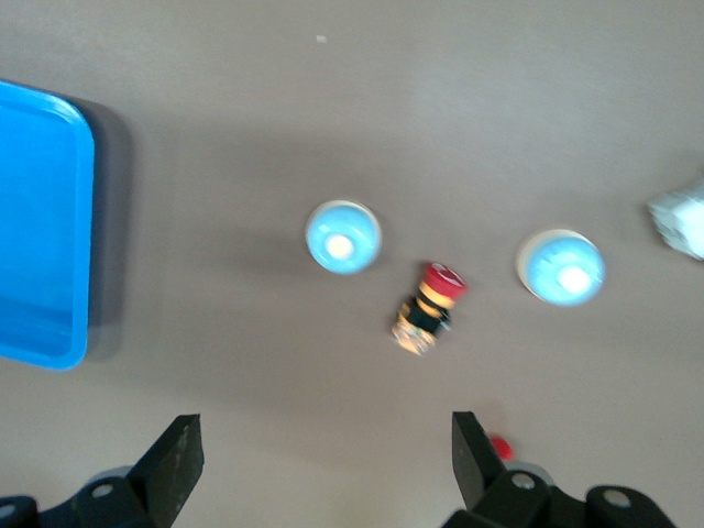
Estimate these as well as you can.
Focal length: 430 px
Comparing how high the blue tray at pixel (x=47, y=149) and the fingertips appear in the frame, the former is higher.
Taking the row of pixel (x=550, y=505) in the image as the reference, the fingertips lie above it.
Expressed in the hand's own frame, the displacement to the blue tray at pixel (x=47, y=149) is 26.5 cm to the left, 13.9 cm up and 23.8 cm forward.
